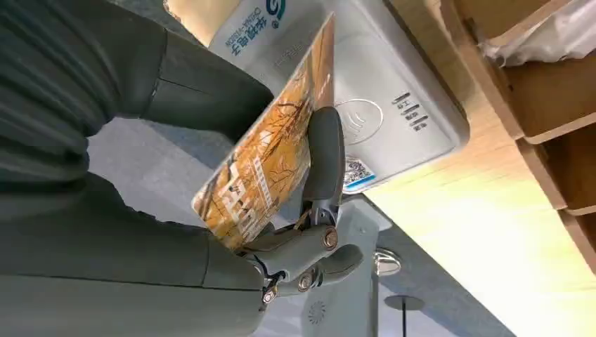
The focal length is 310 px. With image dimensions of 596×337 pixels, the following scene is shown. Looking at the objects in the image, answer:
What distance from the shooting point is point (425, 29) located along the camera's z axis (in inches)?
5.63

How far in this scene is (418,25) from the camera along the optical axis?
5.60 inches

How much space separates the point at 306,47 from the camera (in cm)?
13.2

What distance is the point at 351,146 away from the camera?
0.543 feet

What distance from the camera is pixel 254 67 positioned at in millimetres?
145

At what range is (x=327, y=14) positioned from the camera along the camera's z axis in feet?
0.396

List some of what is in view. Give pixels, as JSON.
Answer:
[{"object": "card", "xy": [271, 151]}, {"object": "white sensor", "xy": [393, 106]}]
